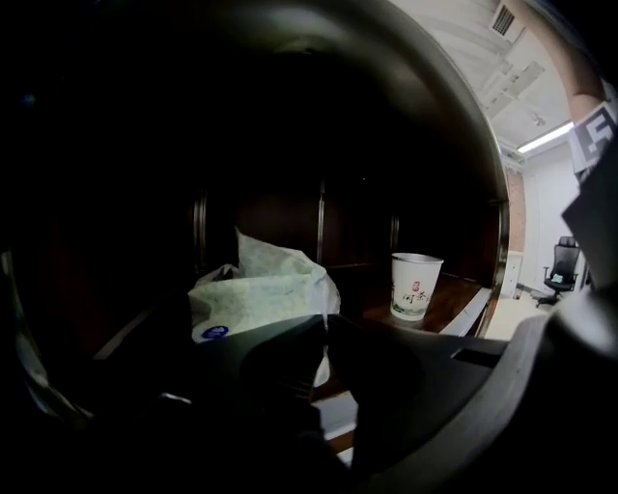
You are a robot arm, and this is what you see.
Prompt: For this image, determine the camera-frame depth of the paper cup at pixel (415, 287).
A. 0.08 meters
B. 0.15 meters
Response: B. 0.15 meters

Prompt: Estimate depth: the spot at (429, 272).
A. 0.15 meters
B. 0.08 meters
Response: A. 0.15 meters

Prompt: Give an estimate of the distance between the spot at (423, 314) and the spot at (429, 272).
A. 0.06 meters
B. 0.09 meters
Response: A. 0.06 meters

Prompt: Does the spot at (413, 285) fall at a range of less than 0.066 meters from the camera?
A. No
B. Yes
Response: A. No

